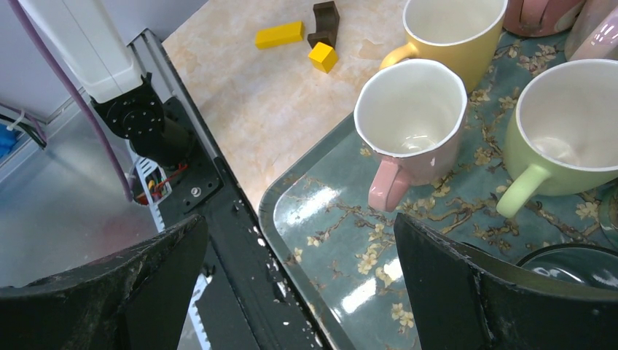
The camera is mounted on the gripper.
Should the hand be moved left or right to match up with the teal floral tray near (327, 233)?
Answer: right
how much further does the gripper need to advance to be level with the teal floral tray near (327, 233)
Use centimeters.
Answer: roughly 9.7 cm
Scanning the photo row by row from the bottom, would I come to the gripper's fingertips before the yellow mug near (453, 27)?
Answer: yes
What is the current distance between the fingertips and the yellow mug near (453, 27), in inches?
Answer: roughly 11.2 in
